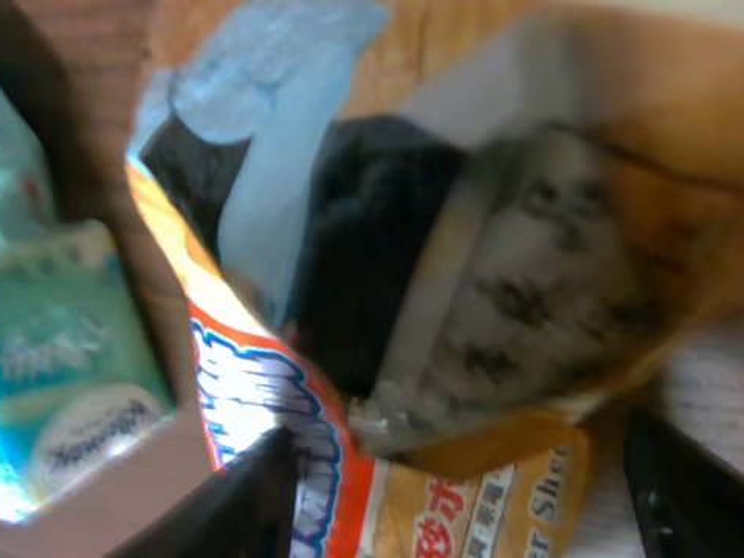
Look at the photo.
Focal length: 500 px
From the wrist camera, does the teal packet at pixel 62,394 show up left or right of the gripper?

Left

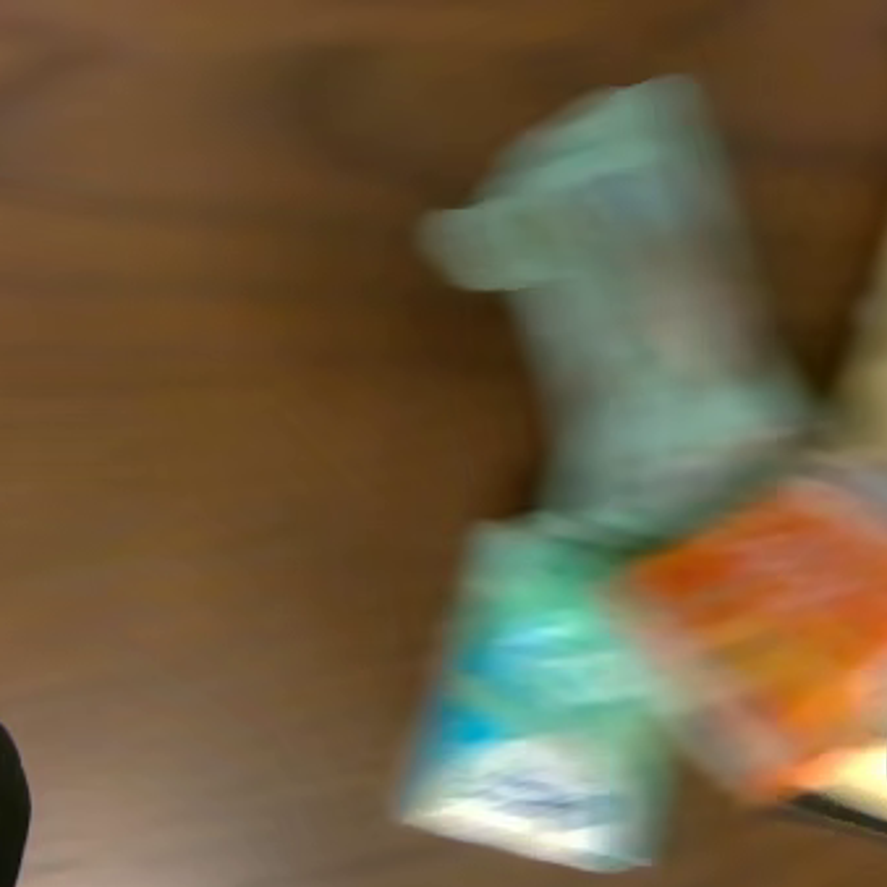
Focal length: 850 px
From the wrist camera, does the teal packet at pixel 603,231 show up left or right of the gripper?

Right

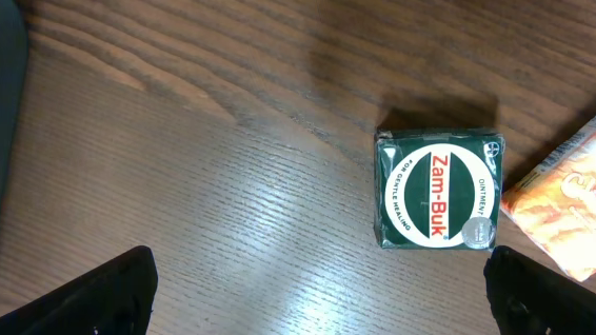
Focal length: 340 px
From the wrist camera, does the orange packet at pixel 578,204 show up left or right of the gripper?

Right

